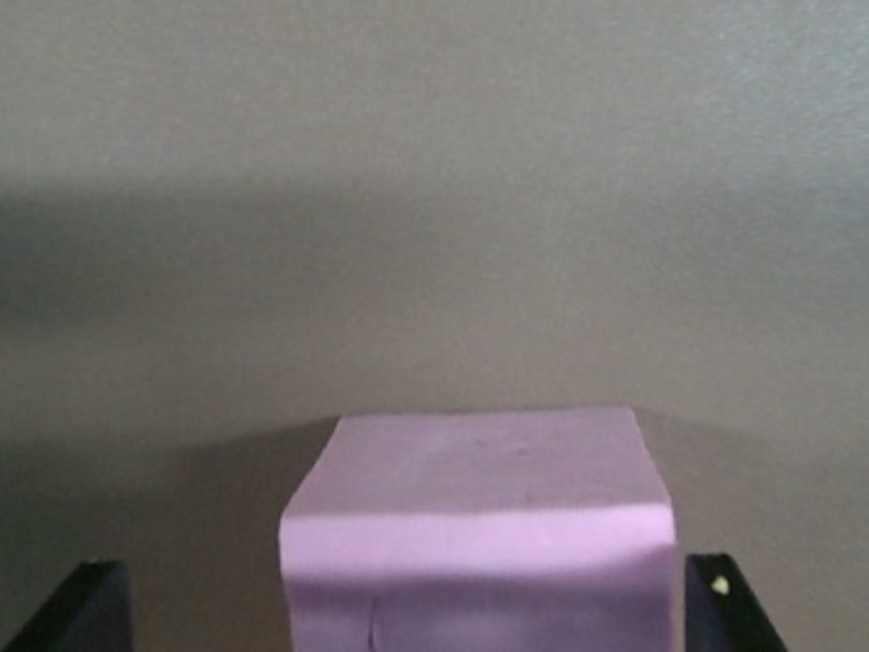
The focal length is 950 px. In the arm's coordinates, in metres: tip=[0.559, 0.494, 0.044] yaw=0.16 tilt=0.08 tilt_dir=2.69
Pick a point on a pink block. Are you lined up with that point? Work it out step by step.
Pink block: pixel (484, 599)
Where the gripper would land: (410, 569)
Error right in the image ≈ 0.014 m
Error up in the image ≈ 0.003 m
Image right, in the arm's axes = (cos(yaw), sin(yaw)) = (cos(0.16), sin(0.16)) = (0.987, 0.159)
Image up, in the arm's axes = (-sin(yaw), cos(yaw)) = (-0.159, 0.987)
Move = error right · image right + error up · image up = 0.014 · (0.987, 0.159) + 0.003 · (-0.159, 0.987) = (0.013, 0.005) m
New position = tip + move = (0.559, 0.494) + (0.013, 0.005) = (0.572, 0.499) m
Length of the move = √(0.013² + 0.005²) = 0.014 m
Lined up (within 0.02 m)? 0.014 < 0.02, so yes
